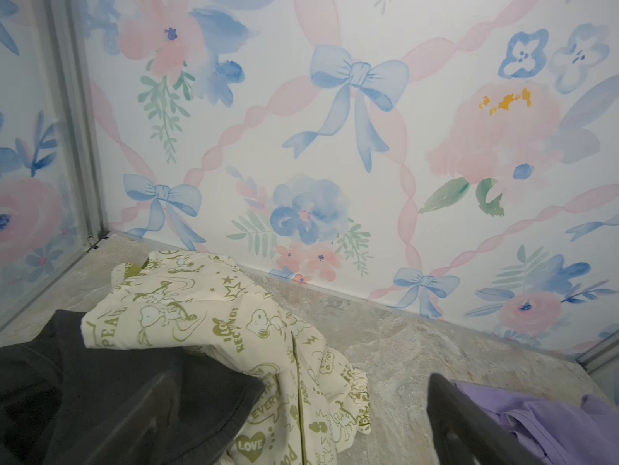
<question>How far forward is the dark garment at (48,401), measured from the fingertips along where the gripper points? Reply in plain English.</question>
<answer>Estimated 99 mm.</answer>
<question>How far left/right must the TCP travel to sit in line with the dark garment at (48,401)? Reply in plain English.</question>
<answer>Best guess: 240 mm left.</answer>
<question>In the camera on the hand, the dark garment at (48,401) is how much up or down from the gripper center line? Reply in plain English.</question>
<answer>The dark garment at (48,401) is 154 mm down.</answer>
